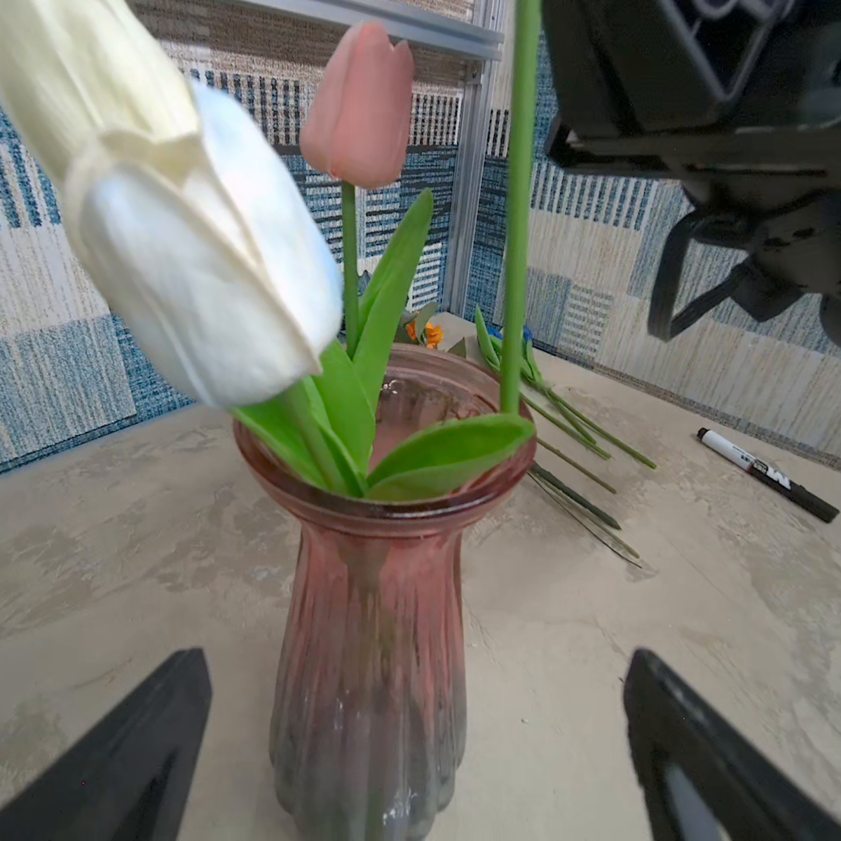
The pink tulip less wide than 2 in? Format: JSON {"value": true}
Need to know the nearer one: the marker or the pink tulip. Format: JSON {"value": "pink tulip"}
